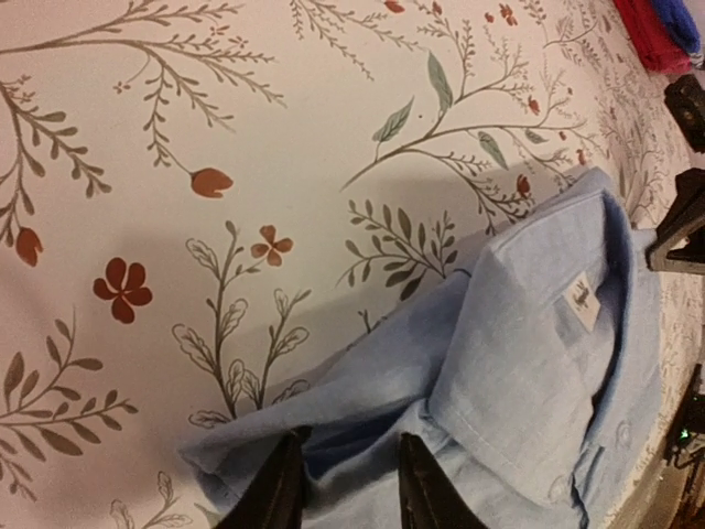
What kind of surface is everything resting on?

Things are lying on a pale cloth-like surface printed with flowers and leafy sprigs.

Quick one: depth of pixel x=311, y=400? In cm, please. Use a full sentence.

Pixel x=311, y=400 is at a depth of 9.9cm.

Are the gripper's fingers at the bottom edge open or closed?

The fingers at the bottom edge are open, with a gap between them.

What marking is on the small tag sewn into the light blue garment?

Small dark lettering

